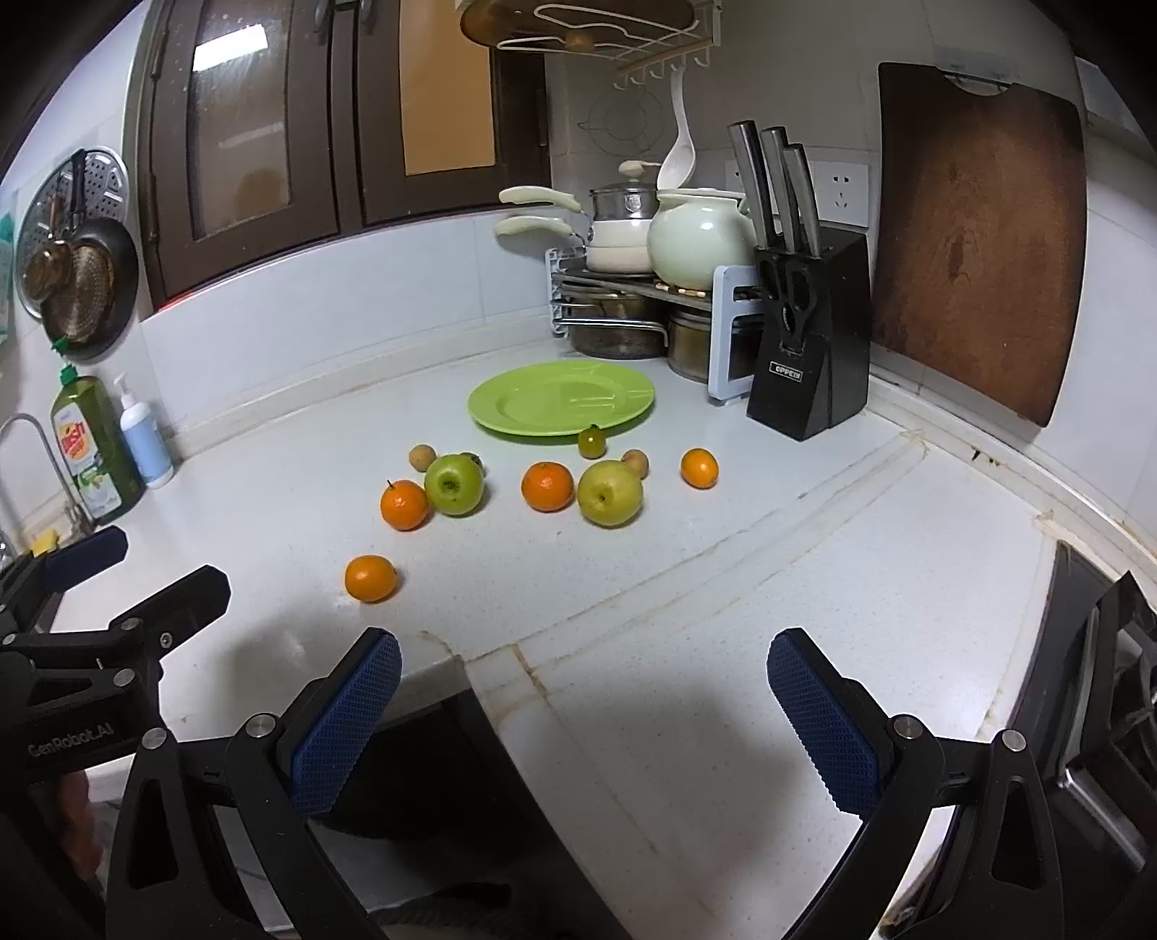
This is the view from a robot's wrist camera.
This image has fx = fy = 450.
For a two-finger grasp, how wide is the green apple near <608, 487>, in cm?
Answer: 4.9cm
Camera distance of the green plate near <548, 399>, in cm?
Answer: 54.8cm
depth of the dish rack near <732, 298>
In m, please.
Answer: 0.440m
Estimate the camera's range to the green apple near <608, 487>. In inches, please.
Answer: 12.7in
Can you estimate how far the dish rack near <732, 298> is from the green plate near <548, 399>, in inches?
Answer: 10.0in
